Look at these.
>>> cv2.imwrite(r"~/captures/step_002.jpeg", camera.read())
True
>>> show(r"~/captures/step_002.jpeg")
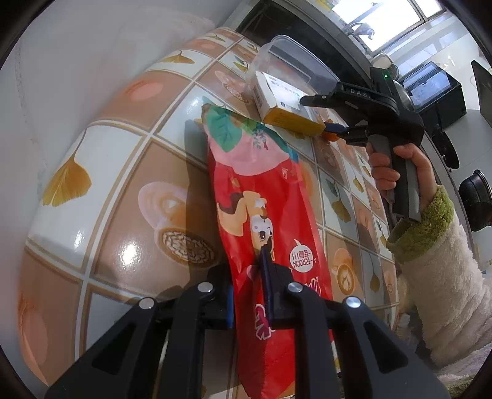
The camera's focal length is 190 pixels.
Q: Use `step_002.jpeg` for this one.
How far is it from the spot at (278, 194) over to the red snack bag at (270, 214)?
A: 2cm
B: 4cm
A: A
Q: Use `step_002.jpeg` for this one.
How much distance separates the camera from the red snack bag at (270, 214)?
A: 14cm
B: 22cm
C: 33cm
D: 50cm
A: A
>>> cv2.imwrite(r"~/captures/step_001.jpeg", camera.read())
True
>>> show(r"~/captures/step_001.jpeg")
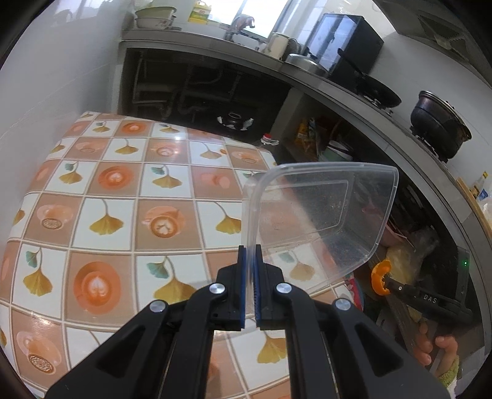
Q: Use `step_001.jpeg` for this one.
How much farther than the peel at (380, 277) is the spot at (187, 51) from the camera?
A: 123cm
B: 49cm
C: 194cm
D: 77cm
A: B
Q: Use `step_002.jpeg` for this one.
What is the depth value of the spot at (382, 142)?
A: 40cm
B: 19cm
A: B
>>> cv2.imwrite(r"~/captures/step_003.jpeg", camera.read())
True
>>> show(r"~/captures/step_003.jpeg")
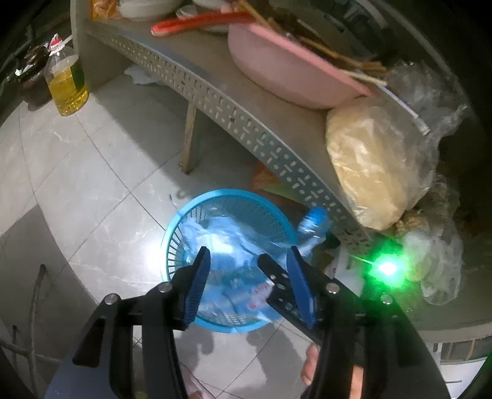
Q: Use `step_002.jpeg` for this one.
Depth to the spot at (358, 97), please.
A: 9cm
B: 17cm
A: B
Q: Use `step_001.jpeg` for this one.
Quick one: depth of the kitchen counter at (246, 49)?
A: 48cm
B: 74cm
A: B
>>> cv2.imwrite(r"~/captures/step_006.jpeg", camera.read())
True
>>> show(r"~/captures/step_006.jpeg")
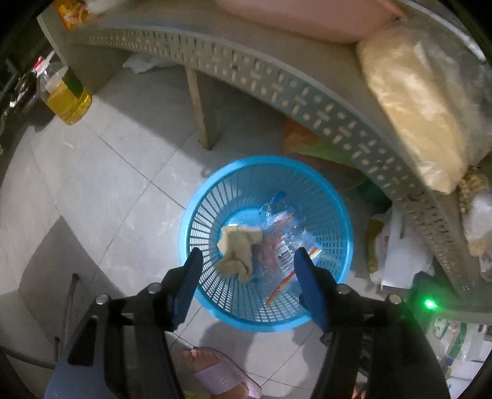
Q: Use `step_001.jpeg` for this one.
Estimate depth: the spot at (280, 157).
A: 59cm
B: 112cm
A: B
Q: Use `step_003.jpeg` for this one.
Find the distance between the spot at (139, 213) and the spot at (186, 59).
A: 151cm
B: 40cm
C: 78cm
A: B
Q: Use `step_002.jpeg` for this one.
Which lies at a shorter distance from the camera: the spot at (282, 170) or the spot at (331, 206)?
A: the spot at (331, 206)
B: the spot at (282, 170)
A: B
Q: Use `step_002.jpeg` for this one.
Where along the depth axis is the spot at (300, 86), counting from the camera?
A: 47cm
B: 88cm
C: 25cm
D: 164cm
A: C
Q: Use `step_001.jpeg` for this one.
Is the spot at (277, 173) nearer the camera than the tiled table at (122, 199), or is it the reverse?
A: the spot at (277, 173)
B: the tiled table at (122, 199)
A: A
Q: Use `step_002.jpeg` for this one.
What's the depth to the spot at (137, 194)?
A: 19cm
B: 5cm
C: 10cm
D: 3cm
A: C
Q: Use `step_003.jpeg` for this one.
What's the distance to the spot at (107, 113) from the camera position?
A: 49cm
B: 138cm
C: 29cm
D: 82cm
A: A
